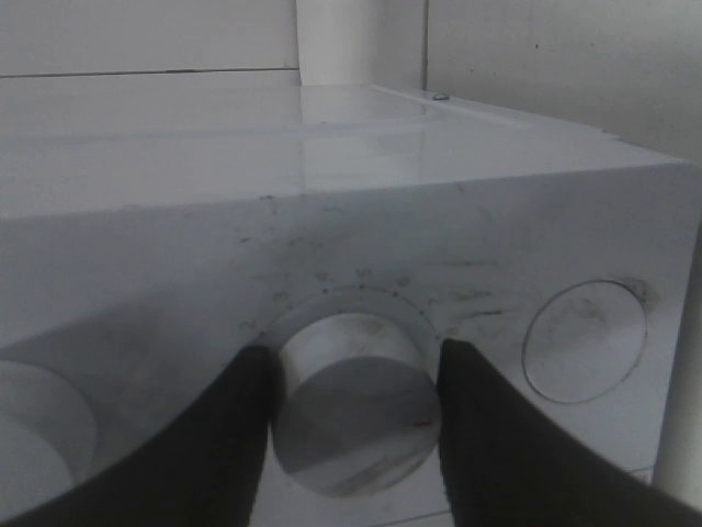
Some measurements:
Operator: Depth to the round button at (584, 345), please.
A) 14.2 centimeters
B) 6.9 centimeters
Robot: A) 14.2 centimeters
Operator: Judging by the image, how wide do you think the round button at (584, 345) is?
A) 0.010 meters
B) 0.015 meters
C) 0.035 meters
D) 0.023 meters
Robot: C) 0.035 meters
